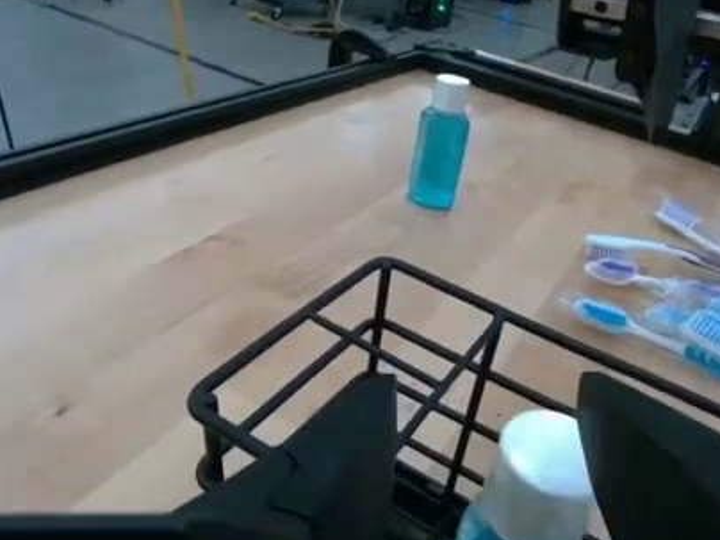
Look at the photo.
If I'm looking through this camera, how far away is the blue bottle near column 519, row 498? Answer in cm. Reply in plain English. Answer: The distance from the camera to the blue bottle near column 519, row 498 is 12.7 cm.
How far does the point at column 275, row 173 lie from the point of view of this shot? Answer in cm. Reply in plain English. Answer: The point at column 275, row 173 is at a depth of 43.6 cm.
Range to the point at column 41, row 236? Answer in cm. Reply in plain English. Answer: From the viewpoint of this photo, the point at column 41, row 236 is 34.1 cm away.
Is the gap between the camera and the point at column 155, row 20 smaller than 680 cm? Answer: yes
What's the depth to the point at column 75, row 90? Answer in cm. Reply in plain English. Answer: Along the camera's viewing axis, the point at column 75, row 90 is 293.7 cm out.
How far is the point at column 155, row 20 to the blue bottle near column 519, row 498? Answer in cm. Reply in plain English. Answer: The distance from the point at column 155, row 20 to the blue bottle near column 519, row 498 is 458.8 cm.
